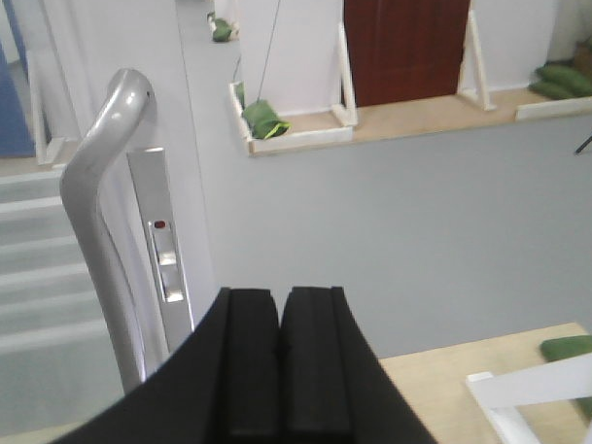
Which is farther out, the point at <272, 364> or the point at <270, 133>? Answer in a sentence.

The point at <270, 133> is farther.

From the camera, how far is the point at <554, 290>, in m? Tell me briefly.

1.74 m.

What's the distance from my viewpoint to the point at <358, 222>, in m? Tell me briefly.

Somewhere near 2.17 m.

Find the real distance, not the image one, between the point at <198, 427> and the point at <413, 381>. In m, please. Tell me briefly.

Straight line: 1.42 m.

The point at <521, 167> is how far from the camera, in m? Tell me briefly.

Roughly 2.54 m from the viewpoint.

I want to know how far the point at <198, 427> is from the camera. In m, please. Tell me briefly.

Roughly 0.07 m from the viewpoint.

